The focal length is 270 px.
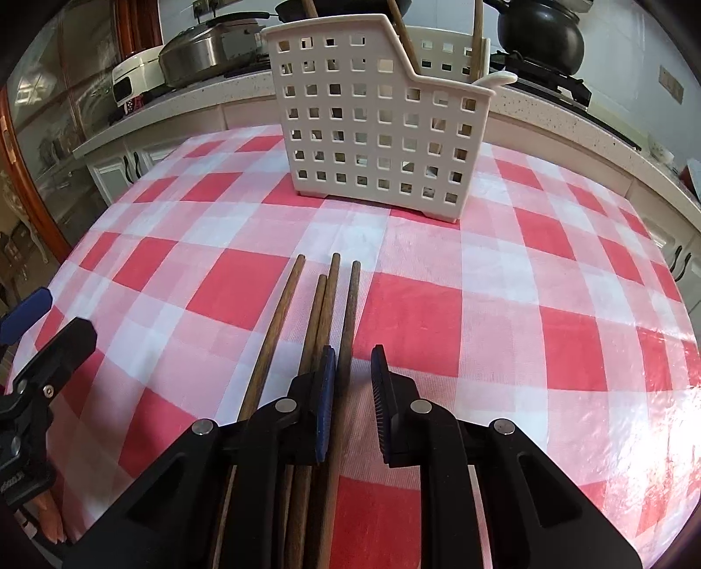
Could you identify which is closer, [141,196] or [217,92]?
[141,196]

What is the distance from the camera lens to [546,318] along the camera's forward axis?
14.0 centimetres

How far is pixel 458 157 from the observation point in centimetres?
15.5

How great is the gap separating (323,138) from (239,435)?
0.18 m

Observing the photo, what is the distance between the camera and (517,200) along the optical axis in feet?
0.72

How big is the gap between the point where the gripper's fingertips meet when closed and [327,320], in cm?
2.9

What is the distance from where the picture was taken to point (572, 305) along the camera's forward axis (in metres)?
0.14

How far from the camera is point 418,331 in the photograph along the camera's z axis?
14.0cm

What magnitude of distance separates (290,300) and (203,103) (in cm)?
43.9

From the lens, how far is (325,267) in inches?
6.68

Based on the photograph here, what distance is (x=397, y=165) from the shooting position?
6.78 inches

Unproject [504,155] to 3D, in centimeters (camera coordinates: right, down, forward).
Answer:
(20.3, -17.8, 28.7)

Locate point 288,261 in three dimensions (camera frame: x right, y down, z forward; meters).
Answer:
(-0.042, -0.019, 0.175)

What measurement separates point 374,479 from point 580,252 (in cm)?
24.1

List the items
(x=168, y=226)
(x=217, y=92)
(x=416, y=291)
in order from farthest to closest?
(x=217, y=92)
(x=168, y=226)
(x=416, y=291)

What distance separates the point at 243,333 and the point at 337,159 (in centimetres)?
13.8

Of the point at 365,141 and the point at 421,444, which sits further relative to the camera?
the point at 365,141

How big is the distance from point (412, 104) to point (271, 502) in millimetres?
190

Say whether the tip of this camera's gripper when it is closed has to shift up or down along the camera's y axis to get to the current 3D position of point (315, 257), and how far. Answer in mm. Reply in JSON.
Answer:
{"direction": "up", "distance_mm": 58}

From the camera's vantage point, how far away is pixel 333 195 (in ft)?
0.72

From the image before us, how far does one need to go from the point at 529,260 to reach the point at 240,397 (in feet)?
0.69

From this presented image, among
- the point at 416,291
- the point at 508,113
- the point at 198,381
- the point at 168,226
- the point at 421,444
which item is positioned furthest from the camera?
the point at 508,113

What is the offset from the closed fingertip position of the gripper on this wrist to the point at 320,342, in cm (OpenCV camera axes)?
(-1.7, -0.9, 0.7)

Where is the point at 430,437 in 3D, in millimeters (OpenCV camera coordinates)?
(22, 41, 65)

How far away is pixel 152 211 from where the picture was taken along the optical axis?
0.23 meters

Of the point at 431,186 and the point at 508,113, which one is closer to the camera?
the point at 431,186

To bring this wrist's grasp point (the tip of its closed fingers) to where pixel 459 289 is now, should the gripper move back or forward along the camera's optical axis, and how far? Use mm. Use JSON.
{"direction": "forward", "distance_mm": 27}
